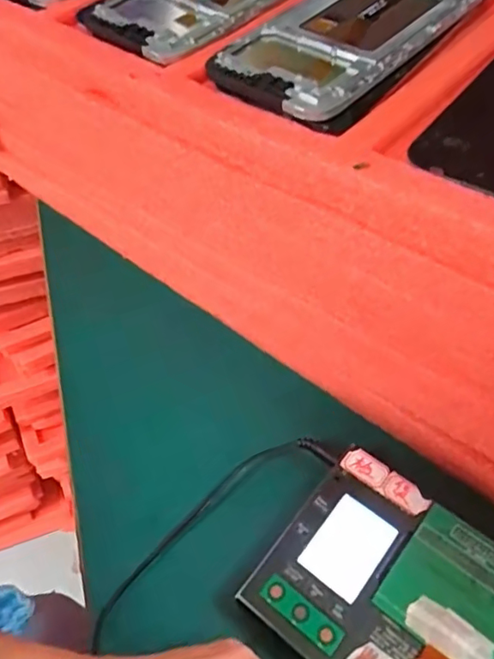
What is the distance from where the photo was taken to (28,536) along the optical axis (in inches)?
42.82

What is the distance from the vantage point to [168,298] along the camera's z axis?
1.352 ft

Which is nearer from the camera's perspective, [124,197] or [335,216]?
[335,216]

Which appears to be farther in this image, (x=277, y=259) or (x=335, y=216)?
(x=277, y=259)

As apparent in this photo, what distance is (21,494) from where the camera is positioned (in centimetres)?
100.6

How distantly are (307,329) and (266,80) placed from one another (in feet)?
0.45

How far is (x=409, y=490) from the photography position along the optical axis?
0.902 ft

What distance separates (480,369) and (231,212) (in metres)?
0.14

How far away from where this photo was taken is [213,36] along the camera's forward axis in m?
0.28

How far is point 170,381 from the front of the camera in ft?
1.23

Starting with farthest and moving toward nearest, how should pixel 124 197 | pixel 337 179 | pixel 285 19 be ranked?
pixel 124 197 > pixel 285 19 > pixel 337 179

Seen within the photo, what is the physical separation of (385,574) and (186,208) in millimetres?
216

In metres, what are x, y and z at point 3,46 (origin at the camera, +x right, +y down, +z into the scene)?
(-0.145, -0.169, 0.333)

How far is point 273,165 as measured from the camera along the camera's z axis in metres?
0.23

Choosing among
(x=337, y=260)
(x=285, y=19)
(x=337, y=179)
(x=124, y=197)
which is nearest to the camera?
(x=337, y=179)

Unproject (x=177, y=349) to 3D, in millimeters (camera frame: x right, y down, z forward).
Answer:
(-48, 14, 391)

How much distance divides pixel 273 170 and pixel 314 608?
0.19 meters

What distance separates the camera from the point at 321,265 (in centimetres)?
26.0

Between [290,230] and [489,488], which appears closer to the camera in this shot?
[290,230]

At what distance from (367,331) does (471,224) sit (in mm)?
105

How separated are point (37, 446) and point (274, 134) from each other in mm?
720

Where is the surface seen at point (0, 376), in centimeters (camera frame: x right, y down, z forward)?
(-31.4, 6.0, 71.5)

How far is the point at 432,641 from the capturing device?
233mm
